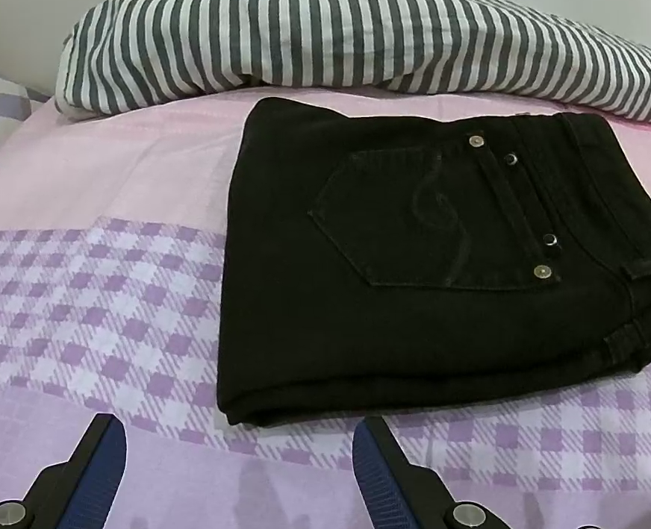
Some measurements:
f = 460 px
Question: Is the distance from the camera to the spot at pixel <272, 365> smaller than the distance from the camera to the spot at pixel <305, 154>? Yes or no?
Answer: Yes

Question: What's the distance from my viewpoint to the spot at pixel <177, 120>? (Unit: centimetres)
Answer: 38.1

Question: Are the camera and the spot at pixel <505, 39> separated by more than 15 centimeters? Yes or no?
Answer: Yes

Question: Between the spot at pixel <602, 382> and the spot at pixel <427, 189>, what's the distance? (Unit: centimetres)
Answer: 15.4

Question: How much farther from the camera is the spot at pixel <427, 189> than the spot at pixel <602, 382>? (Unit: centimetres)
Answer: 5.2

